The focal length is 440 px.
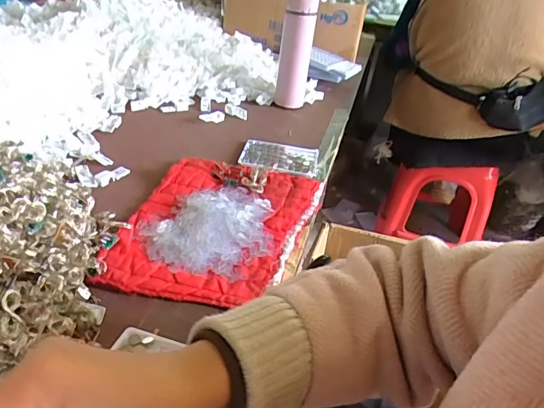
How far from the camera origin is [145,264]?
0.51 meters

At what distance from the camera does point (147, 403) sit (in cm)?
21.7

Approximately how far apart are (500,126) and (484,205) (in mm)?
351

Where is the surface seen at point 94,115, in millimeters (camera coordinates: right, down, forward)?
(-325, -162, 811)

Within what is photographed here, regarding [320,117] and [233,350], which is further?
[320,117]

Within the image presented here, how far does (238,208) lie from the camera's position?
2.006 ft

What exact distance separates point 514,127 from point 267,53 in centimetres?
77.4

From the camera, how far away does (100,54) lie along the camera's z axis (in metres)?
0.95

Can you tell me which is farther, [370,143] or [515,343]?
[370,143]

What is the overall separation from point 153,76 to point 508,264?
84.3cm

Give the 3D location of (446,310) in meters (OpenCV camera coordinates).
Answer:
(0.114, 0.069, 0.286)

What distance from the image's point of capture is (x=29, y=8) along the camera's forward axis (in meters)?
1.16

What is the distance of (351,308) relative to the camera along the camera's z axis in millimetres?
297

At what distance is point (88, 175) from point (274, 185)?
278mm

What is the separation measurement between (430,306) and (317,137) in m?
0.75

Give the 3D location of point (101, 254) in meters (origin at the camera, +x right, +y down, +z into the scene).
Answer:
(-0.196, 0.058, 0.503)

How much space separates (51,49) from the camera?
2.855ft

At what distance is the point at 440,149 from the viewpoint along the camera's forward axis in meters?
1.42

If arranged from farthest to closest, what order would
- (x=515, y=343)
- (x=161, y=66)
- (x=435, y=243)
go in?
(x=161, y=66) → (x=435, y=243) → (x=515, y=343)

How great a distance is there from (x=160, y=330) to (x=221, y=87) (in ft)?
2.19

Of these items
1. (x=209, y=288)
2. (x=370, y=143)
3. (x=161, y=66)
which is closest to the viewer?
(x=209, y=288)

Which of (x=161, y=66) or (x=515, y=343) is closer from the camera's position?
(x=515, y=343)

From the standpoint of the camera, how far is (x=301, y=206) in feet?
2.09
